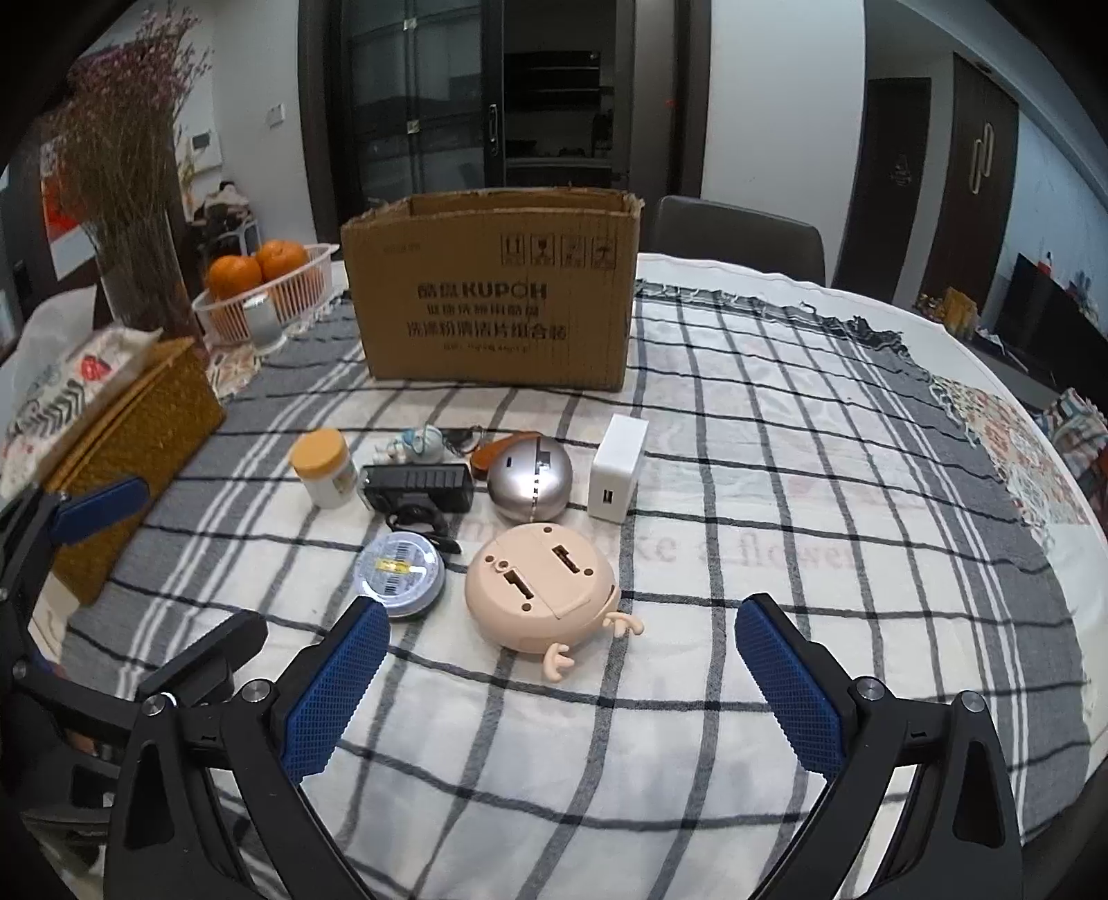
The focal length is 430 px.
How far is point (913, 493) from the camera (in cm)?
26.6
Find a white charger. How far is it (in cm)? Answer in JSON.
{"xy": [617, 460], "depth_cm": 22.7}
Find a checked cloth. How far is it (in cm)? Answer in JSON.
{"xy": [805, 470], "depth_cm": 28.6}
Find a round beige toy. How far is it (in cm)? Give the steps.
Location: (540, 588)
Edges: (484, 634), (607, 562)
Apparent size = sqrt((607 - 484)^2 + (634 - 562)^2) = 143 px
True size ≈ 6.5 cm
Distance = focal length * true size / apparent size = 430 * 6.5 / 143 = 19.5 cm
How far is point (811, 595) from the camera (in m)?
0.211
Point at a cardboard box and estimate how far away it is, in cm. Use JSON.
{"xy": [502, 286], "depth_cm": 28.8}
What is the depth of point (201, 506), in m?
0.253
